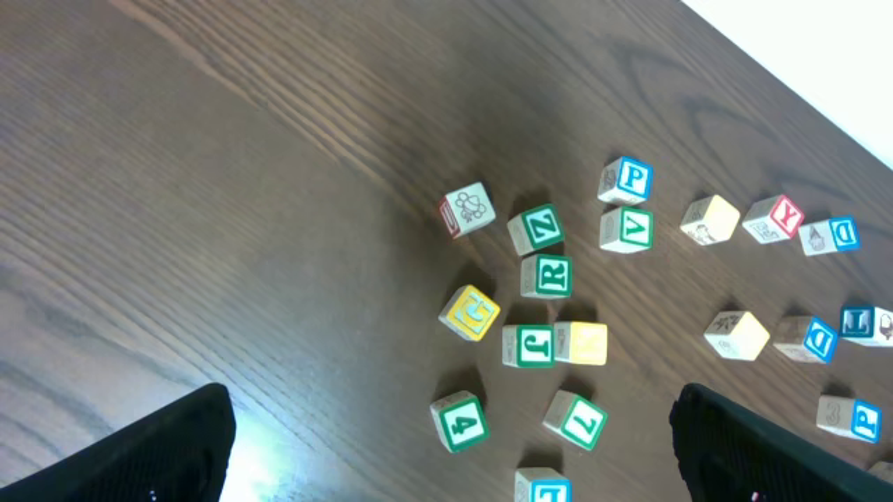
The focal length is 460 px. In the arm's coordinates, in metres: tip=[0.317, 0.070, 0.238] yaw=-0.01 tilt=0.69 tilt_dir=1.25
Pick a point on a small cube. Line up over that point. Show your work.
Small cube: at (456, 412)
Going straight down, the gripper lands at: (365, 360)
Gap right in the image ≈ 0.061 m
Gap up in the image ≈ -0.033 m
Image right, in the arm's axes = (cos(yaw), sin(yaw)) = (cos(-0.01), sin(-0.01)) = (1.000, -0.010)
Image up, in the arm's axes = (-sin(yaw), cos(yaw)) = (0.010, 1.000)
Move = gap right × image right + gap up × image up = 0.061 × (1.000, -0.010) + (-0.033) × (0.010, 1.000) = (0.061, -0.034) m
New position = tip + move = (0.317, 0.070) + (0.061, -0.034) = (0.378, 0.036) m
Length of the move = √(0.061² + (-0.034)²) = 0.070 m
Already lined up (within 0.02 m)? 0.070 ≥ 0.02, so no
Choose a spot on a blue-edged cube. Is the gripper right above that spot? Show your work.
Blue-edged cube: at (628, 175)
Going straight down, the gripper lands at: (365, 360)
Gap right in the image ≈ 0.203 m
Gap up in the image ≈ 0.149 m
Image right, in the arm's axes = (cos(yaw), sin(yaw)) = (cos(-0.01), sin(-0.01)) = (1.000, -0.010)
Image up, in the arm's axes = (-sin(yaw), cos(yaw)) = (0.010, 1.000)
Move = gap right × image right + gap up × image up = 0.203 × (1.000, -0.010) + 0.149 × (0.010, 1.000) = (0.204, 0.147) m
New position = tip + move = (0.317, 0.070) + (0.204, 0.147) = (0.521, 0.217) m
Length of the move = √(0.204² + 0.147²) = 0.251 m
Lined up (within 0.02 m)? 0.251 ≥ 0.02, so no
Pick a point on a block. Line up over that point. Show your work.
Block: at (469, 313)
Going straight down, the gripper lands at: (365, 360)
Gap right in the image ≈ 0.070 m
Gap up in the image ≈ 0.034 m
Image right, in the arm's axes = (cos(yaw), sin(yaw)) = (cos(-0.01), sin(-0.01)) = (1.000, -0.010)
Image up, in the arm's axes = (-sin(yaw), cos(yaw)) = (0.010, 1.000)
Move = gap right × image right + gap up × image up = 0.070 × (1.000, -0.010) + 0.034 × (0.010, 1.000) = (0.070, 0.033) m
New position = tip + move = (0.317, 0.070) + (0.070, 0.033) = (0.387, 0.103) m
Length of the move = √(0.070² + 0.033²) = 0.077 m
Already lined up (within 0.02 m)? 0.077 ≥ 0.02, so no
